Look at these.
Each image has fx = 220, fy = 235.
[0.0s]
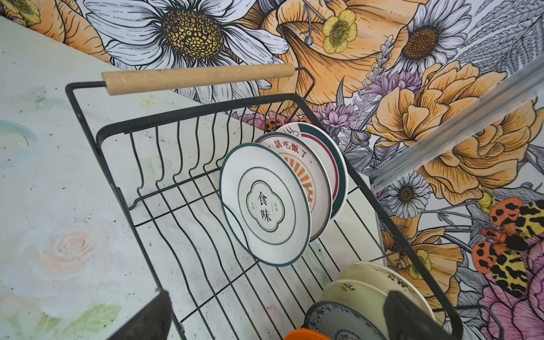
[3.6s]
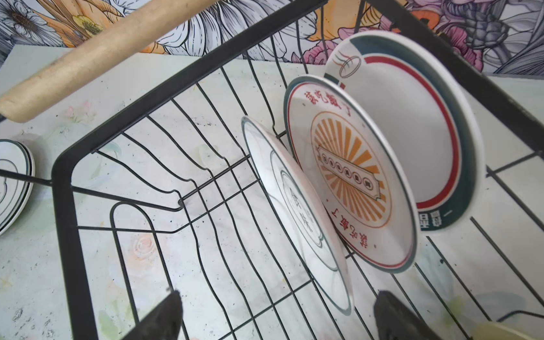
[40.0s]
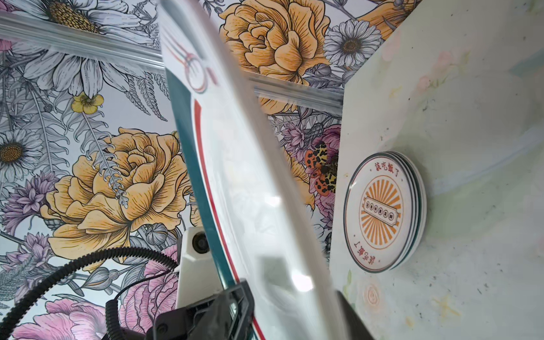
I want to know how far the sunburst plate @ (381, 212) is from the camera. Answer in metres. Approx. 0.342 m
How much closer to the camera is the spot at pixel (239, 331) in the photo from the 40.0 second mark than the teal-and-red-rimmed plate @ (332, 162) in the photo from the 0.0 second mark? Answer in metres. 0.228 m
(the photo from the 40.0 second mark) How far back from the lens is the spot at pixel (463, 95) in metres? Approx. 0.264 m
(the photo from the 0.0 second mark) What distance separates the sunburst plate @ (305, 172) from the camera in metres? Approx. 0.336 m
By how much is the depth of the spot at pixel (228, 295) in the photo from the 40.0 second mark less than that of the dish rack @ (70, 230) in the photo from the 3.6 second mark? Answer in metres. 0.089 m
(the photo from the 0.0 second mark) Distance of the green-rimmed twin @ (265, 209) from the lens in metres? Approx. 0.333 m
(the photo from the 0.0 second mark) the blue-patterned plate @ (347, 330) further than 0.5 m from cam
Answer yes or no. No
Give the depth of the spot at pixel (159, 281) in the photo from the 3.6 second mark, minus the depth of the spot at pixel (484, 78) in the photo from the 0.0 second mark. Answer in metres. -0.109 m
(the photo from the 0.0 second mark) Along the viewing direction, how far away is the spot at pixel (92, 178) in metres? Approx. 0.335 m
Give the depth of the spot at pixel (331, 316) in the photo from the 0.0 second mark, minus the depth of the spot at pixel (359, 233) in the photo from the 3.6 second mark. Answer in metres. 0.082 m
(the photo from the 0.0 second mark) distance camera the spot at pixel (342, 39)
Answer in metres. Approx. 0.382 m
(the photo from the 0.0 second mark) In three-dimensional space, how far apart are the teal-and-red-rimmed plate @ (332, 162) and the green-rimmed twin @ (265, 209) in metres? Approx. 0.130 m
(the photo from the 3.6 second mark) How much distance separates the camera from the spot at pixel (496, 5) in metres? Approx. 0.242 m
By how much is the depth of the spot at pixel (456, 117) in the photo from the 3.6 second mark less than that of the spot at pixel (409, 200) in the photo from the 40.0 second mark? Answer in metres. 0.150 m
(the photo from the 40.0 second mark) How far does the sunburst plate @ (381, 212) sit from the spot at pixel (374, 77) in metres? Approx. 0.282 m
